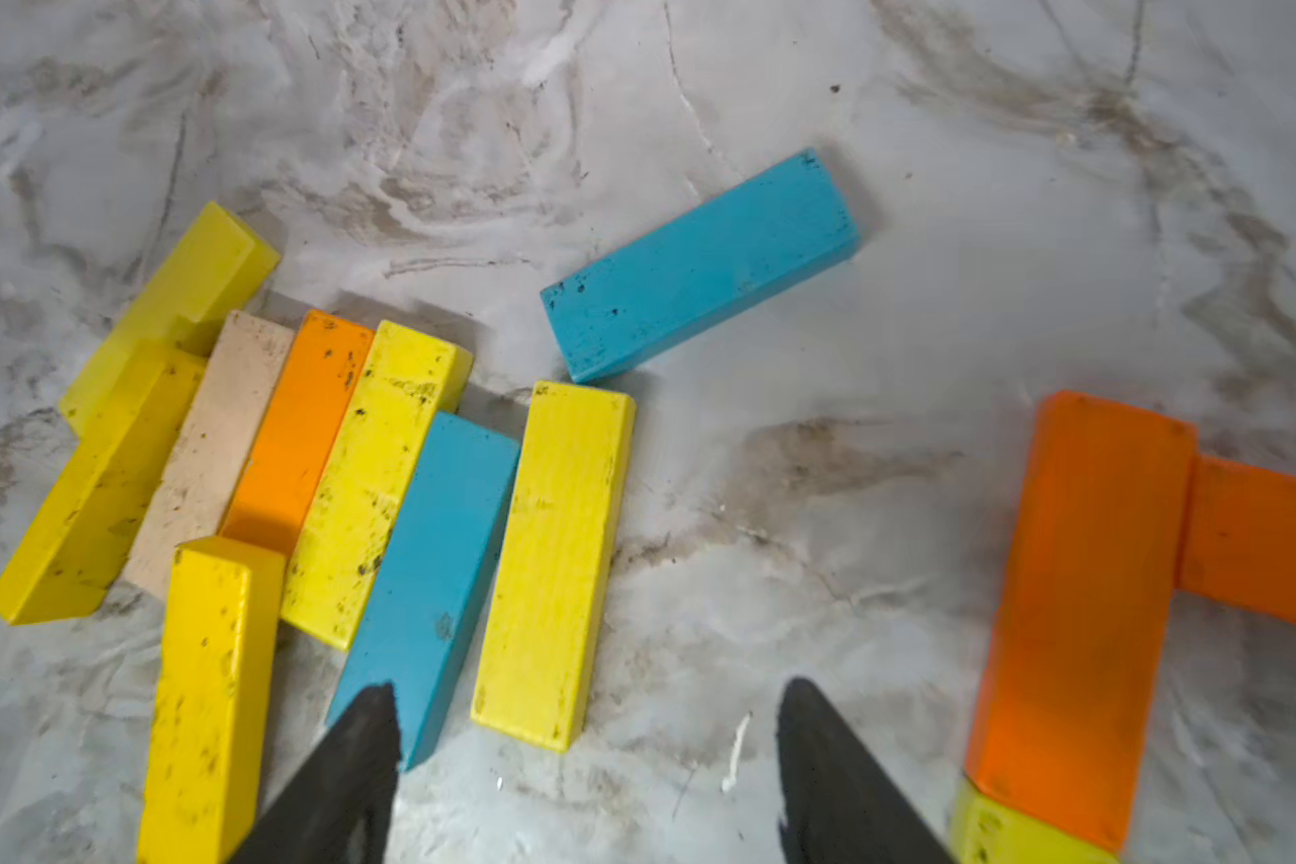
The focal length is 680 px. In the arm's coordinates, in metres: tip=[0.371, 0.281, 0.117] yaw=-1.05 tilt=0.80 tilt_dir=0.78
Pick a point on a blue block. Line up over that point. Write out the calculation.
Blue block: at (436, 567)
Going straight down, the gripper lands at: (686, 642)
Error right in the image: about -0.069 m
Error up in the image: about 0.018 m
Image right, in the arm's axes = (cos(yaw), sin(yaw)) = (cos(-1.05), sin(-1.05)) = (0.498, -0.867)
Image up, in the arm's axes = (-sin(yaw), cos(yaw)) = (0.867, 0.498)
Move = error right * image right + error up * image up = -0.069 * (0.498, -0.867) + 0.018 * (0.867, 0.498) = (-0.019, 0.069) m
Goal = tip + move = (0.371, 0.281) + (-0.019, 0.069) = (0.352, 0.350) m
Distance to move = sqrt((-0.019)^2 + 0.069^2) = 0.072 m
Already lined up (within 0.02 m)? 0.072 >= 0.02, so no
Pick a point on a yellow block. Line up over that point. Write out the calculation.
Yellow block: at (545, 609)
Going straight down, the gripper lands at: (686, 642)
Error right in the image: about -0.037 m
Error up in the image: about 0.008 m
Image right, in the arm's axes = (cos(yaw), sin(yaw)) = (cos(-1.05), sin(-1.05)) = (0.498, -0.867)
Image up, in the arm's axes = (-sin(yaw), cos(yaw)) = (0.867, 0.498)
Move = error right * image right + error up * image up = -0.037 * (0.498, -0.867) + 0.008 * (0.867, 0.498) = (-0.011, 0.036) m
Goal = tip + move = (0.371, 0.281) + (-0.011, 0.036) = (0.360, 0.317) m
Distance to move = sqrt((-0.011)^2 + 0.036^2) = 0.038 m
Already lined up (within 0.02 m)? 0.038 >= 0.02, so no
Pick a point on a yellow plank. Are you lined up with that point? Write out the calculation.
Yellow plank: at (228, 575)
Going straight down, the gripper lands at: (686, 642)
Error right in the image: about -0.126 m
Error up in the image: about 0.015 m
Image right, in the arm's axes = (cos(yaw), sin(yaw)) = (cos(-1.05), sin(-1.05)) = (0.498, -0.867)
Image up, in the arm's axes = (-sin(yaw), cos(yaw)) = (0.867, 0.498)
Move = error right * image right + error up * image up = -0.126 * (0.498, -0.867) + 0.015 * (0.867, 0.498) = (-0.050, 0.117) m
Goal = tip + move = (0.371, 0.281) + (-0.050, 0.117) = (0.321, 0.398) m
Distance to move = sqrt((-0.050)^2 + 0.117^2) = 0.127 m
Lined up (within 0.02 m)? 0.127 >= 0.02, so no
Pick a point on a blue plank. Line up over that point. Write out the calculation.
Blue plank: at (767, 233)
Going straight down, the gripper lands at: (686, 642)
Error right in the image: about 0.029 m
Error up in the image: about 0.103 m
Image right, in the arm's axes = (cos(yaw), sin(yaw)) = (cos(-1.05), sin(-1.05)) = (0.498, -0.867)
Image up, in the arm's axes = (-sin(yaw), cos(yaw)) = (0.867, 0.498)
Move = error right * image right + error up * image up = 0.029 * (0.498, -0.867) + 0.103 * (0.867, 0.498) = (0.104, 0.026) m
Goal = tip + move = (0.371, 0.281) + (0.104, 0.026) = (0.475, 0.307) m
Distance to move = sqrt(0.104^2 + 0.026^2) = 0.107 m
Already lined up (within 0.02 m)? 0.107 >= 0.02, so no
